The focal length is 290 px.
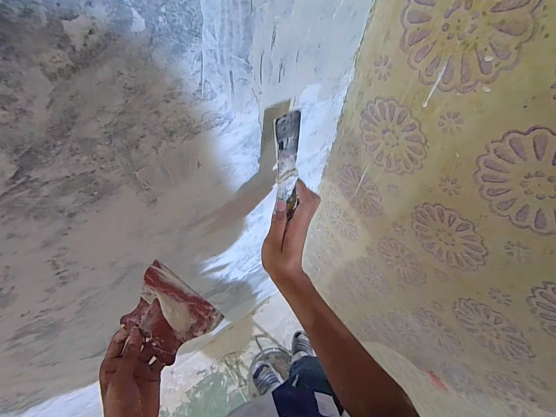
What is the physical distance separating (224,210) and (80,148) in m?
0.25

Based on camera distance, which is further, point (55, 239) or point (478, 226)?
point (478, 226)

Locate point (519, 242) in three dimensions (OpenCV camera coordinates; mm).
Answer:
(252, 36, 298)

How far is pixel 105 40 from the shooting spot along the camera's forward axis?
17.1 cm

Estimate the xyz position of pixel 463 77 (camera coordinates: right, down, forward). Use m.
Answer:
(0.164, -0.115, 0.256)

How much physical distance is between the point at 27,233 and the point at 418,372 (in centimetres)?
93.7

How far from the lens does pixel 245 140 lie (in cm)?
33.7

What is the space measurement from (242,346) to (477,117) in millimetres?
1985

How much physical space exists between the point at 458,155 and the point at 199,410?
6.955 ft

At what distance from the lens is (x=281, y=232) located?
40.6cm

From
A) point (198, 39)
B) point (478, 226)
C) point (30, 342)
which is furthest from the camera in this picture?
point (30, 342)

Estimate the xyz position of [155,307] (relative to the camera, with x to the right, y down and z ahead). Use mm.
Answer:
(-171, 138, 392)

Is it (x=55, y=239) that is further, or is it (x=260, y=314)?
(x=260, y=314)

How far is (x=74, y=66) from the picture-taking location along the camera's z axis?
0.17m

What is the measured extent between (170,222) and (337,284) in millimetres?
777

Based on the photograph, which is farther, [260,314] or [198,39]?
[260,314]

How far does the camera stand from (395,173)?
0.41 m

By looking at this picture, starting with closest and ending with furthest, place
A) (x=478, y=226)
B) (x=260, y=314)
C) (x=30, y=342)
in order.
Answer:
(x=478, y=226) → (x=30, y=342) → (x=260, y=314)

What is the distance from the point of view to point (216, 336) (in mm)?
1894

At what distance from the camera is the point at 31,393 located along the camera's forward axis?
574 mm

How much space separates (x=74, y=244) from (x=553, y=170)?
44.9cm

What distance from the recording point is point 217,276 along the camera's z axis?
0.74 meters

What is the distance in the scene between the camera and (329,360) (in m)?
0.42
